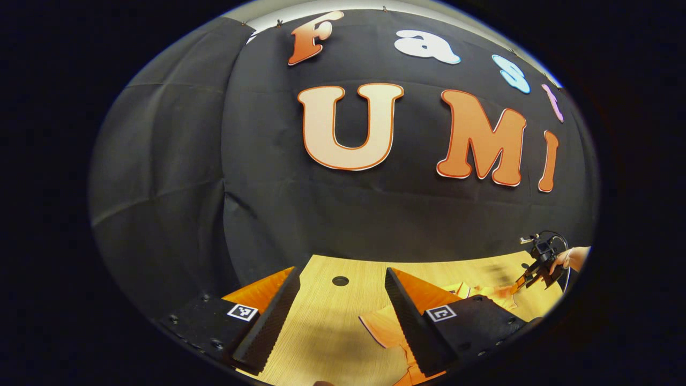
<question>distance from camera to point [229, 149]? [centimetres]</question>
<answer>48.9</answer>
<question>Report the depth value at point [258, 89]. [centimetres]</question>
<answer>44.0</answer>
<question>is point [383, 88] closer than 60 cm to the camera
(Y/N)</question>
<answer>Y</answer>
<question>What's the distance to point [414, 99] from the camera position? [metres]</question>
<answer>0.376</answer>
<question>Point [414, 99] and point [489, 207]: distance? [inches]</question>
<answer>19.3</answer>
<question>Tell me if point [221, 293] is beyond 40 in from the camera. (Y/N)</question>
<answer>N</answer>
